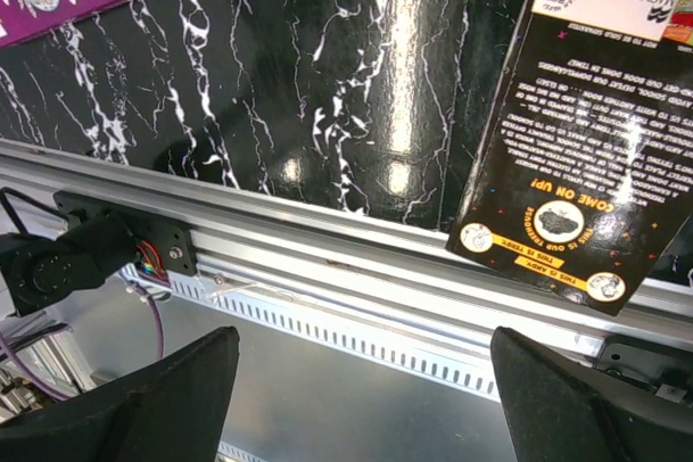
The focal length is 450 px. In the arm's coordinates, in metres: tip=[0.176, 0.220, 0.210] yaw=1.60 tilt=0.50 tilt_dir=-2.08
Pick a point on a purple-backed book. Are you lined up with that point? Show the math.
Purple-backed book: at (26, 19)
Where the gripper would land: (488, 155)
Error right in the image ≈ -0.386 m
Error up in the image ≈ 0.066 m
Image right, in the arm's axes = (cos(yaw), sin(yaw)) = (cos(1.60), sin(1.60)) = (-0.029, 1.000)
Image up, in the arm's axes = (-sin(yaw), cos(yaw)) = (-1.000, -0.029)
Move = error right × image right + error up × image up = -0.386 × (-0.029, 1.000) + 0.066 × (-1.000, -0.029) = (-0.055, -0.388) m
New position = tip + move = (0.176, 0.220) + (-0.055, -0.388) = (0.121, -0.168) m
Distance to move = √((-0.055)² + (-0.388)²) = 0.392 m
Lined up (within 0.02 m)? 0.392 ≥ 0.02, so no
